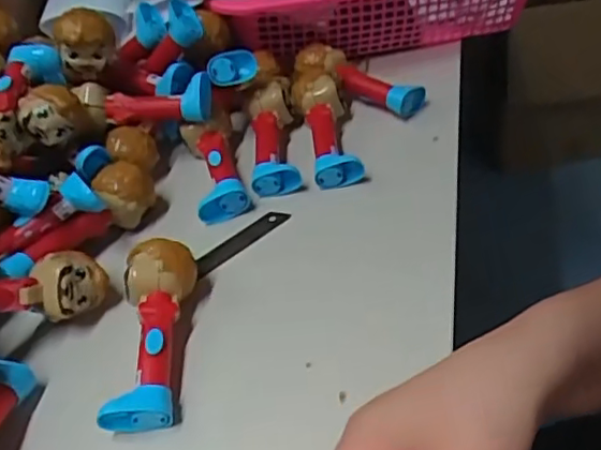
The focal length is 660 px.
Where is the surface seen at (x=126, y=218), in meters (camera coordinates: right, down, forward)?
(-0.127, -0.005, 0.494)

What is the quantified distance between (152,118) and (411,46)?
27.6cm

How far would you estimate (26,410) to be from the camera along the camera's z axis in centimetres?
39.9

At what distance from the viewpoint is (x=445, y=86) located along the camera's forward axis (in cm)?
60.8

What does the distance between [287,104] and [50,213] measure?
0.210 m

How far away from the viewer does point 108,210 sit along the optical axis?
0.472 metres

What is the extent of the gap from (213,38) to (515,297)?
1.409m

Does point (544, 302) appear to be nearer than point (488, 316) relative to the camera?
Yes

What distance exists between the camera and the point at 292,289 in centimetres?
49.3

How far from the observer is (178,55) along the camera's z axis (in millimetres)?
571

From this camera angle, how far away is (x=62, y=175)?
1.631 feet

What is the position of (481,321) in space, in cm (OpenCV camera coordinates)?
(47.4, 25.4, 169.1)

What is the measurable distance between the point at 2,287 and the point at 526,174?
1.406 m

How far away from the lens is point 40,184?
456 mm

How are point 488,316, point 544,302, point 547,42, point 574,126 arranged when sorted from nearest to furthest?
point 544,302 < point 547,42 < point 574,126 < point 488,316

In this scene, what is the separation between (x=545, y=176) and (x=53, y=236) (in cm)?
140.7

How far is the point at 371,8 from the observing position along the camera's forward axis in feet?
1.972

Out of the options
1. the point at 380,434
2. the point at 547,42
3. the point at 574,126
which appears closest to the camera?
the point at 380,434

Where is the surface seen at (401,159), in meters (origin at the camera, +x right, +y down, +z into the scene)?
(0.082, -0.053, 0.521)

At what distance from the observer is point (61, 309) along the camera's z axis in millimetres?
421

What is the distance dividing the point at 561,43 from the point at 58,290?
124.4 centimetres

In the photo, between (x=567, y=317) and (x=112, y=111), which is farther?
(x=112, y=111)

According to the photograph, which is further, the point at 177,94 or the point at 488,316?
the point at 488,316
